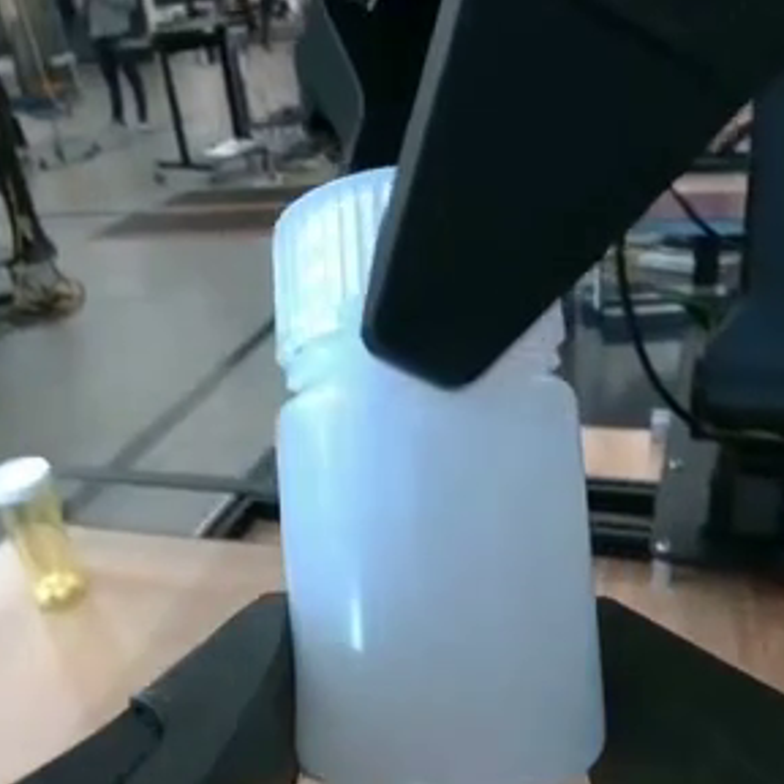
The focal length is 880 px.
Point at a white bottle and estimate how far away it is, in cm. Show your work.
Position in the image: (431, 477)
Opposite edges: (282, 495), (581, 474)
Apparent span = √((581 - 282)² + (495 - 474)²) = 300 px
True span ≈ 3.3 cm
Depth = focal length · true span / apparent span = 880 · 3.3 / 300 = 9.7 cm
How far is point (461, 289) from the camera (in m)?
0.086
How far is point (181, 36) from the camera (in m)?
5.688
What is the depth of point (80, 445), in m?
2.724
